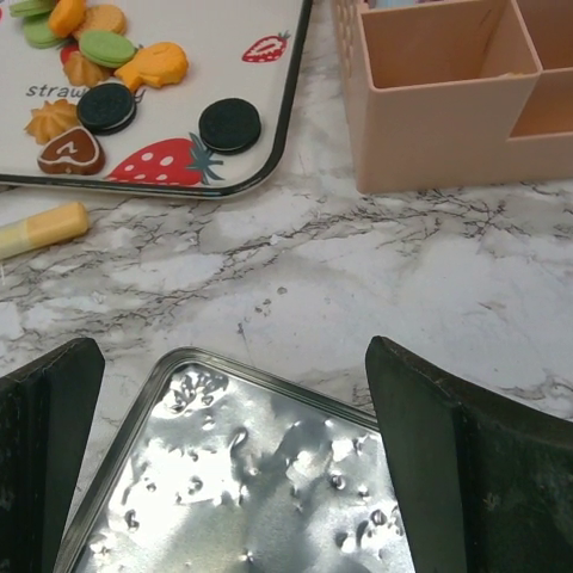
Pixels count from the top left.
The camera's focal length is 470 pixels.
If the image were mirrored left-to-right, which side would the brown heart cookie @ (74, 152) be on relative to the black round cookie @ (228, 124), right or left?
Right

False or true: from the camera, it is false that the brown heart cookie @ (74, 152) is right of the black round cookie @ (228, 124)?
True

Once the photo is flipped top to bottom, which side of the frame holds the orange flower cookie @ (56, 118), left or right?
Left

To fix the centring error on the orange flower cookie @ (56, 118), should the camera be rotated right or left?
Left

